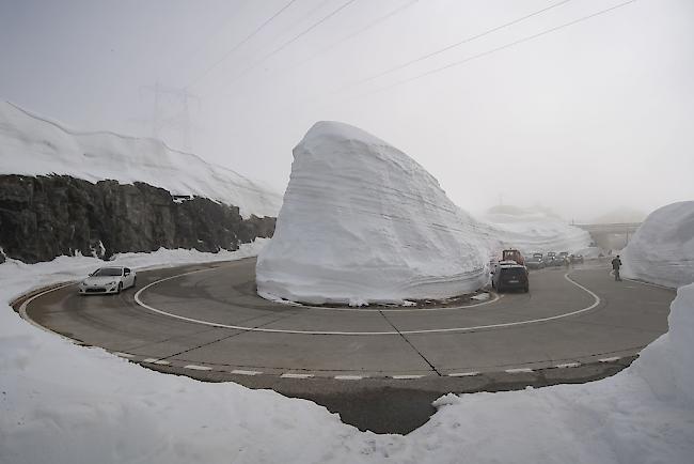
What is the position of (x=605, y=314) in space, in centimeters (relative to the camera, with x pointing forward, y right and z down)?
(1238, 834, 267)

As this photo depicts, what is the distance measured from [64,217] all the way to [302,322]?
2465 cm

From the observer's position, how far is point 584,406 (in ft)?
14.9

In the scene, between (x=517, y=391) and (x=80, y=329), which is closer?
(x=517, y=391)

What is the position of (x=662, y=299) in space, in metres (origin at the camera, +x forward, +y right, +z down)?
(15.55, 12.77, 2.74)

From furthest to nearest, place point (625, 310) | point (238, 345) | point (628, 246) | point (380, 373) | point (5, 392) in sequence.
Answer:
point (628, 246)
point (625, 310)
point (238, 345)
point (380, 373)
point (5, 392)

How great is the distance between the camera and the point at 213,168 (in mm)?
59219

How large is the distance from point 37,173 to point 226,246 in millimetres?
20487

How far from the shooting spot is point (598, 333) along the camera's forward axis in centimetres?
979

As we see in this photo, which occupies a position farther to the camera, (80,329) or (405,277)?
(405,277)

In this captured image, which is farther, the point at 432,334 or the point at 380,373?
the point at 432,334

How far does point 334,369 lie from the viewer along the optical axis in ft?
23.1

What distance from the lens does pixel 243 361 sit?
292 inches

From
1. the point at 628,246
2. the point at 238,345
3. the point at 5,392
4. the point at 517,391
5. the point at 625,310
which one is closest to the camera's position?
the point at 5,392

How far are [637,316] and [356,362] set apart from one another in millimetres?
9887

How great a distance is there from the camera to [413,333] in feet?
32.9

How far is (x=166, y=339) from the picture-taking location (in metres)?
9.19

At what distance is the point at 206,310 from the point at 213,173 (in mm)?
47486

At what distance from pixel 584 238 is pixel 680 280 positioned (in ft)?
178

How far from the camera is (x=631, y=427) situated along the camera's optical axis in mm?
3770

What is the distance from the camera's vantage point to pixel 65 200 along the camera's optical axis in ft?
92.1

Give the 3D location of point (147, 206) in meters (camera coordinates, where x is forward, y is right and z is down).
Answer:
(36.03, -18.67, -2.35)

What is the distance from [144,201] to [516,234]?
1814 inches
